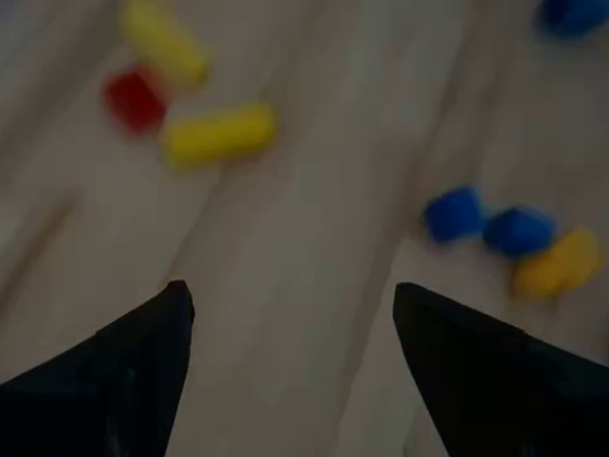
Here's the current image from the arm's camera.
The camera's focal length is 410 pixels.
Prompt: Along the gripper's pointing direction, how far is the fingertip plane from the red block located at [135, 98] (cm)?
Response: 18.2 cm more.

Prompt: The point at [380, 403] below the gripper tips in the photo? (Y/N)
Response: Y.

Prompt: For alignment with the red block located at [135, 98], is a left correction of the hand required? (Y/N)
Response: Y

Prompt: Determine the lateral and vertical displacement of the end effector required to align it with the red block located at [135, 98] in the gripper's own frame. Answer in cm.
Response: It's 9.3 cm to the left and 4.6 cm up.

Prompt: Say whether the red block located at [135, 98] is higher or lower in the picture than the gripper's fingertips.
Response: The red block located at [135, 98] is higher in the picture.

